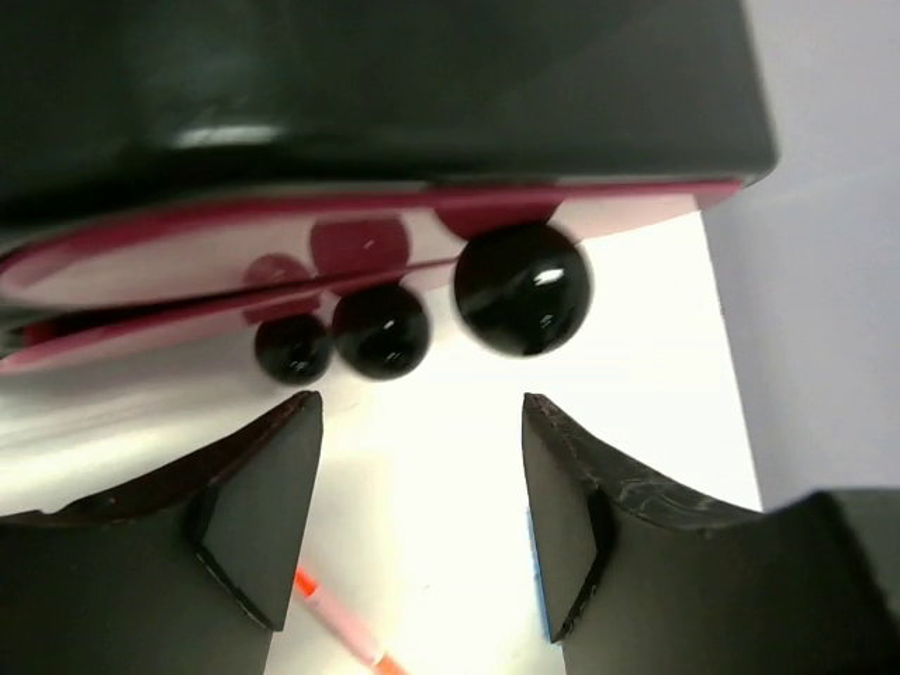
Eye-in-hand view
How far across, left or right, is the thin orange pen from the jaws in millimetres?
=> Left 40 millimetres
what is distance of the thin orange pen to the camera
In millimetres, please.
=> 242 millimetres
